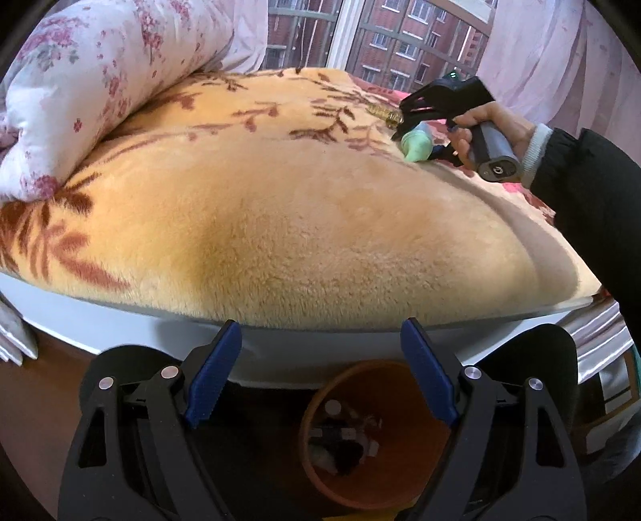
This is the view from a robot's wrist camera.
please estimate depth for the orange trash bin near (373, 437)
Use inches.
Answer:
17.2
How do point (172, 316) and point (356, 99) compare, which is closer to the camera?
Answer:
point (172, 316)
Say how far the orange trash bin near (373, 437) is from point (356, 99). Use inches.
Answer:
29.7
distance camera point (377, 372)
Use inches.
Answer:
14.4
